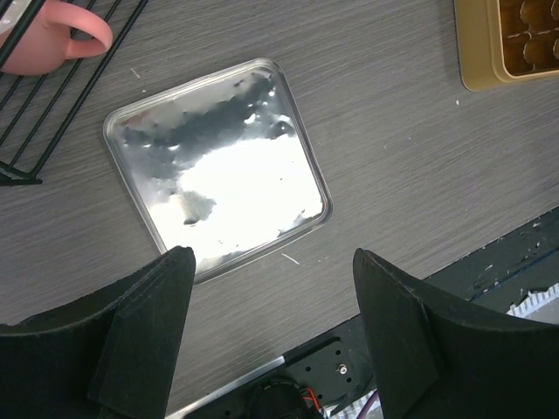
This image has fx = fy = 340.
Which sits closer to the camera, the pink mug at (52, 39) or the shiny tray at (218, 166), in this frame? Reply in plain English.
Of the pink mug at (52, 39) and the shiny tray at (218, 166), the camera is closer to the pink mug.
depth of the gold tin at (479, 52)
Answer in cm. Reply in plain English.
The gold tin at (479, 52) appears at a camera distance of 38.6 centimetres.
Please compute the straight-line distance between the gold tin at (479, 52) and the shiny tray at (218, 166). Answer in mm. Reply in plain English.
Between the gold tin at (479, 52) and the shiny tray at (218, 166), the distance is 321 millimetres.
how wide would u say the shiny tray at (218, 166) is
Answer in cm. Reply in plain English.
Measured across, the shiny tray at (218, 166) comes to 19.0 centimetres.
